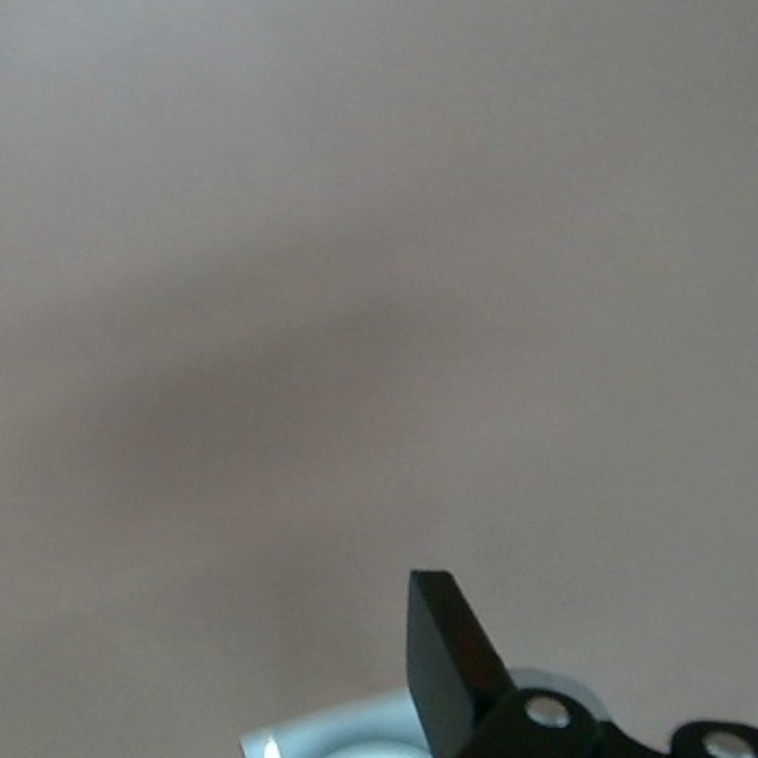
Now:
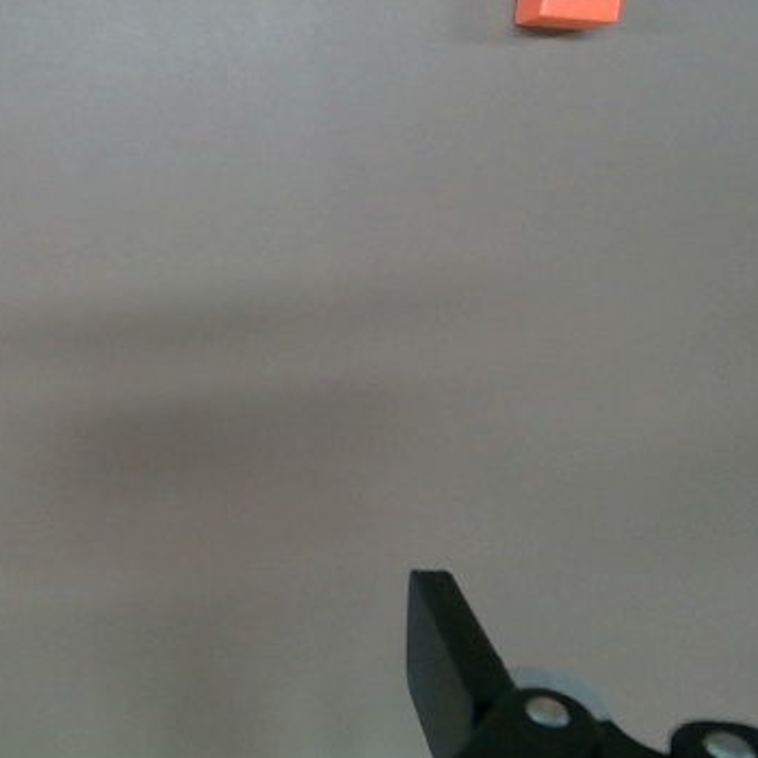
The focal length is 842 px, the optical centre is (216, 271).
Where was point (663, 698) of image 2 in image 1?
[751, 519]
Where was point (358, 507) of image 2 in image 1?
[408, 413]
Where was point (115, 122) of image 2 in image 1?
[74, 102]
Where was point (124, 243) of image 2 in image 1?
[114, 218]
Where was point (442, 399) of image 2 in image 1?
[463, 287]
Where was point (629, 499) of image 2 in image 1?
[669, 336]
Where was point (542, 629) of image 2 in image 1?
[616, 483]
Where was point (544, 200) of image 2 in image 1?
[512, 66]
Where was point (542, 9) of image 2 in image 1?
out of view
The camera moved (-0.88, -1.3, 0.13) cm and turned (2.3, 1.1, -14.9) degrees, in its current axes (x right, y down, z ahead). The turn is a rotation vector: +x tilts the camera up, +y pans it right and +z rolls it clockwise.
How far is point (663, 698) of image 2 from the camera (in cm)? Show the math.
Match in image 1: (751, 519)
Lens distortion: small
With the camera's turn undone = (751, 519) rotated by (-2.3, -1.1, 14.9) degrees = (651, 681)
Shift in y = 681 − 698 = -17 px
Pixels from centre = 681 − 271 = 410 px
Depth = (focal length × move down − pixels from centre × move ahead) ÷ shift = (842 × (-1.3) − 410 × 0.13) ÷ (-17) = (-1094.6 − 53.3) ÷ (-17) = -1147.9 ÷ (-17) = 67.5 cm
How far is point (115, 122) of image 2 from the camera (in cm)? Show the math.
Match in image 1: (74, 102)
Lens distortion: small
With the camera's turn undone = (74, 102) rotated by (-2.3, -1.1, 14.9) degrees = (102, 103)
Shift in y = 103 − 122 = -19 px
Pixels from centre = 103 − 271 = -168 px
Depth = (focal length × move down − pixels from centre × move ahead) ÷ shift = (842 × (-1.3) − (-168) × 0.13) ÷ (-19) = (-1094.6 − (-21.84)) ÷ (-19) = -1072.76 ÷ (-19) = 56.5 cm
